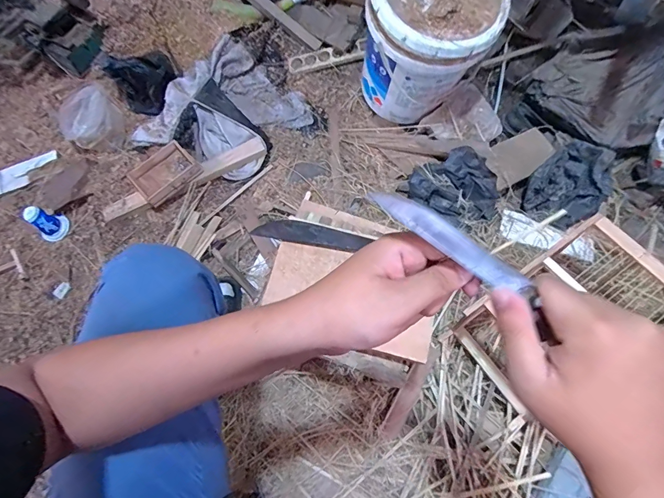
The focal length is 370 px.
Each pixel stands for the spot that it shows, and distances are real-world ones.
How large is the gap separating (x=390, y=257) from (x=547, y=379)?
0.120m

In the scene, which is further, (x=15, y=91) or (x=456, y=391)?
(x=15, y=91)

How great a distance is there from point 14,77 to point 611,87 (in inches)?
65.06

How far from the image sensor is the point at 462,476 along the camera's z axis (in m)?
0.724

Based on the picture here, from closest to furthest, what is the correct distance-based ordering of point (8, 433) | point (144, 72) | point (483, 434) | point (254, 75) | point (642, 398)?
1. point (642, 398)
2. point (8, 433)
3. point (483, 434)
4. point (144, 72)
5. point (254, 75)

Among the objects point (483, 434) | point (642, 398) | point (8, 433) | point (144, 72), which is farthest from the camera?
point (144, 72)

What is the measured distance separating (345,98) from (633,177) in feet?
2.696

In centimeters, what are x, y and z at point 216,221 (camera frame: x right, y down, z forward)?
(-30.6, -7.4, 98.8)

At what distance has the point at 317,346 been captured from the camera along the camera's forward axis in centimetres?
25.3

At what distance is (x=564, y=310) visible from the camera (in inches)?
9.02

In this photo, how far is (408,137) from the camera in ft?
3.401

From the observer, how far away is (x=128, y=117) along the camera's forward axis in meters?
1.037

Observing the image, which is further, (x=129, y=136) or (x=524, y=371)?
(x=129, y=136)

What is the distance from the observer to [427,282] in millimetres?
249

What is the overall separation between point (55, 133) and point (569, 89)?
1.413 meters

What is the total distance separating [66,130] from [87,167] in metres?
0.124

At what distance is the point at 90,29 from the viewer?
1.038 meters

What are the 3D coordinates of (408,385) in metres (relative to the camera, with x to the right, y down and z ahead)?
(0.164, 0.292, 0.795)

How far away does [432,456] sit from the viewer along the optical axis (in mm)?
754

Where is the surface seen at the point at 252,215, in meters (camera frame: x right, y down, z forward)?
(-0.208, -0.089, 0.977)

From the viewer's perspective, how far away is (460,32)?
2.556 feet

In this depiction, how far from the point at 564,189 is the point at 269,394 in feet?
2.841

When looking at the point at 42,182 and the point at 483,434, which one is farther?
the point at 42,182
